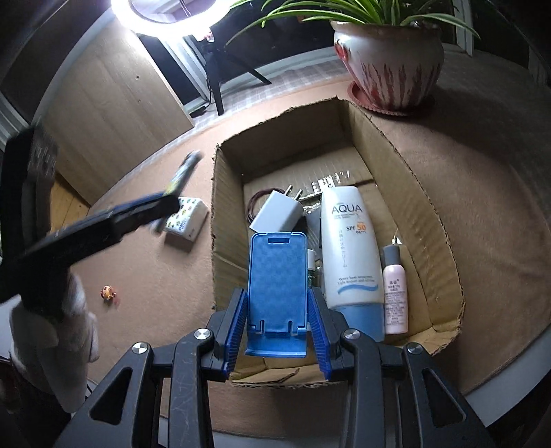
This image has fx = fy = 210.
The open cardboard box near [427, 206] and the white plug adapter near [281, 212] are 5.2 inches apart.
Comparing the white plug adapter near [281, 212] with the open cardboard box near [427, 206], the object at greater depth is the white plug adapter.
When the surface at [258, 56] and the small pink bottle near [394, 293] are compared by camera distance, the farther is the surface at [258, 56].
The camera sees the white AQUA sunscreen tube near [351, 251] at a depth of 6.2 inches.
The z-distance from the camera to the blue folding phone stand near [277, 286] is 4.9 inches.
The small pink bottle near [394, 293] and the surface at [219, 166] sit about 8.5 inches from each other.
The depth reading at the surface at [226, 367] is 2.6 inches.
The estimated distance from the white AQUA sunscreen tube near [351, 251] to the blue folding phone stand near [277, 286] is 2.7 inches.
